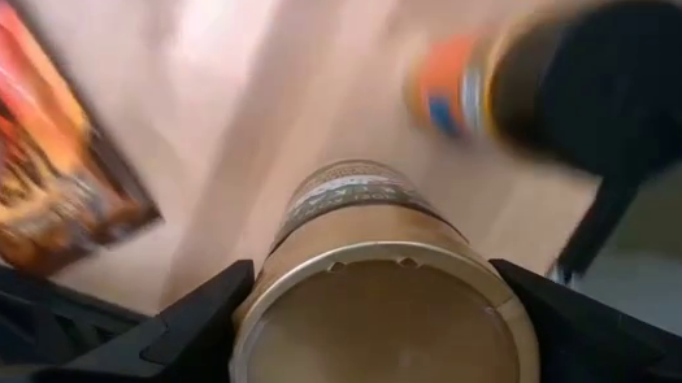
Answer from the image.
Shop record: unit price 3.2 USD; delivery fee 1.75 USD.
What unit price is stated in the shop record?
The stated unit price is 3.2 USD.
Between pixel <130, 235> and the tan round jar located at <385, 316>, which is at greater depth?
Pixel <130, 235>
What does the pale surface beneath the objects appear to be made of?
The surface appears to be made of wood or a wood-effect laminate.
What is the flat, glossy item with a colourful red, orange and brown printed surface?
A printed package, seen only in part.
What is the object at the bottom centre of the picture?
It is a round container with a tan lid, held between the gripper's jaws.
